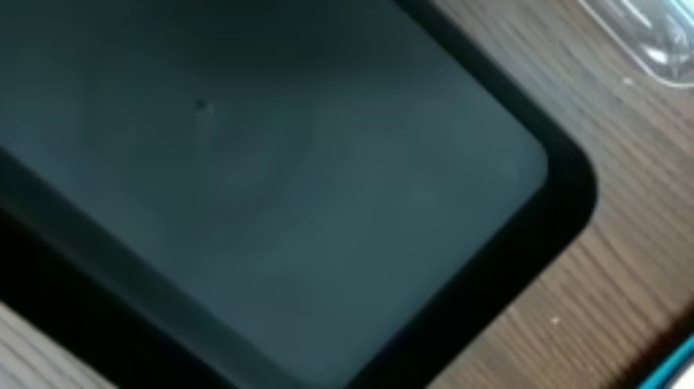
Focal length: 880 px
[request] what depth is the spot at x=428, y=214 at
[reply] about 37.0cm
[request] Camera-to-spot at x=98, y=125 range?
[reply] about 36.1cm
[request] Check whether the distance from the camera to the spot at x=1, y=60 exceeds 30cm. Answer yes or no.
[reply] yes
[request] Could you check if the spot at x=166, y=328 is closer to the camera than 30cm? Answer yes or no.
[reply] no
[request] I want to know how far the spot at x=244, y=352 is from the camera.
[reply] about 38.8cm
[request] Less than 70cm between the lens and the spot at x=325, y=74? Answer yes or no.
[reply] yes
